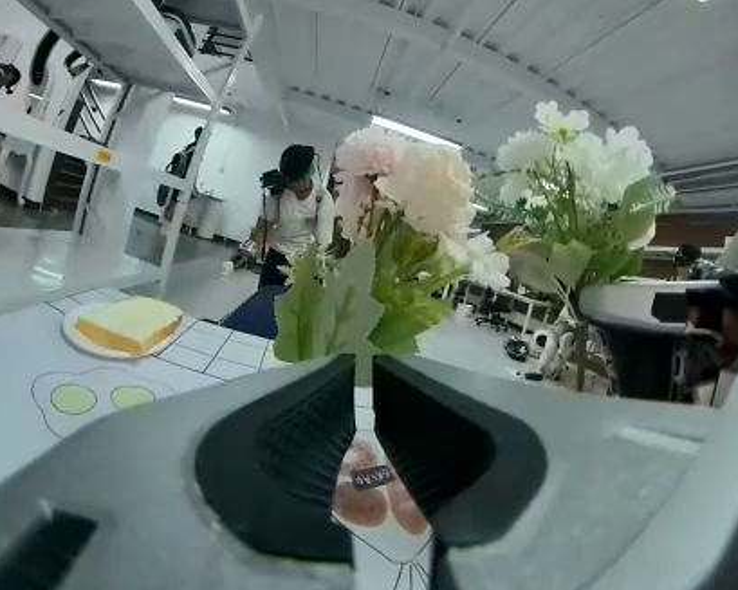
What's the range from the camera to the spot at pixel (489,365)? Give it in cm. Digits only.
320.1
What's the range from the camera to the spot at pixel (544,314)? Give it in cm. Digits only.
491.7
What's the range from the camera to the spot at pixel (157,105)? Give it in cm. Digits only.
98.0
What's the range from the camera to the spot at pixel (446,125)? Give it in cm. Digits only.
317.4
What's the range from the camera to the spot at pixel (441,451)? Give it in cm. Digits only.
8.4
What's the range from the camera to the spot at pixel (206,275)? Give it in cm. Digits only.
297.4
